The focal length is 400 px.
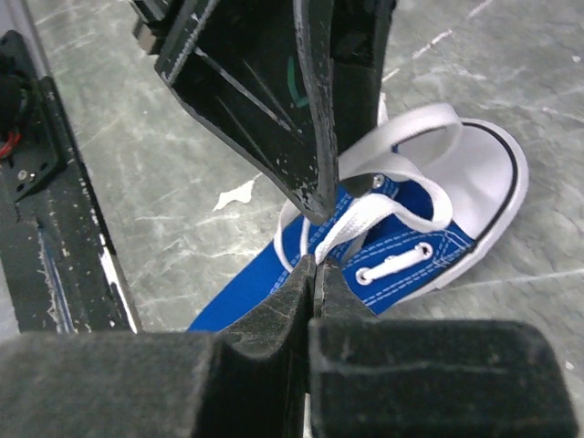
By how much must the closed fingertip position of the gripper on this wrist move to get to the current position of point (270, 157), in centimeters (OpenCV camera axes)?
(-1.9, -4.2, 0.9)

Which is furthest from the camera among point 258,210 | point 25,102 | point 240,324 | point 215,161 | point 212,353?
point 25,102

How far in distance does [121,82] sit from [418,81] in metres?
0.282

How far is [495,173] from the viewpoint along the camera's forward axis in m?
0.194

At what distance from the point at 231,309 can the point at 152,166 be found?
168mm

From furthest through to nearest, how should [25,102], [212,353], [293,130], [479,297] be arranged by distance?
1. [25,102]
2. [479,297]
3. [293,130]
4. [212,353]

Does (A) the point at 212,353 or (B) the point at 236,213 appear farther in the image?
(B) the point at 236,213

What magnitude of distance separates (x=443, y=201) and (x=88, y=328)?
0.313m

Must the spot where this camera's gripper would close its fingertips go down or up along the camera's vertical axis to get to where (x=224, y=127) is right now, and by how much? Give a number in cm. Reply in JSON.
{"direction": "up", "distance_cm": 5.4}

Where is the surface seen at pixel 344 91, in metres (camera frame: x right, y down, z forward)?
(0.023, -0.056, 0.173)

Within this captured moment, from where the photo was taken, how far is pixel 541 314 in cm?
20.8

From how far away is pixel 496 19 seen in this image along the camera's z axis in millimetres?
245

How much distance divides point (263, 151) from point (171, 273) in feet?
0.661

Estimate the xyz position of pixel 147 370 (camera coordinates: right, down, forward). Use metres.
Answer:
(-0.011, 0.012, 0.033)

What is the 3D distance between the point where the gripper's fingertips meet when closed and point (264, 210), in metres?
0.156

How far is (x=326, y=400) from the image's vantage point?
0.030 meters

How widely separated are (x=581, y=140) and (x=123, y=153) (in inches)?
14.15

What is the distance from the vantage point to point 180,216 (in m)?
0.334

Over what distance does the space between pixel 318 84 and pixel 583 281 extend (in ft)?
0.607

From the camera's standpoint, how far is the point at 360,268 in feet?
0.668

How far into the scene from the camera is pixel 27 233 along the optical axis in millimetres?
406

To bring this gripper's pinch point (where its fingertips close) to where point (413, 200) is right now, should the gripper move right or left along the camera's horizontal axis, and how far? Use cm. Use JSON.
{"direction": "right", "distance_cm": 5.6}

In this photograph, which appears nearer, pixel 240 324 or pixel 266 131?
pixel 240 324

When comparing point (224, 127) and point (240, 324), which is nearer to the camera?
point (240, 324)

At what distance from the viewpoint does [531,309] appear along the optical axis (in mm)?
210

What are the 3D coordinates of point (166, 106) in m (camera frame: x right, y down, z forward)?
(-0.110, -0.100, 0.362)

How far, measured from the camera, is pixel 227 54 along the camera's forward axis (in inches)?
5.69
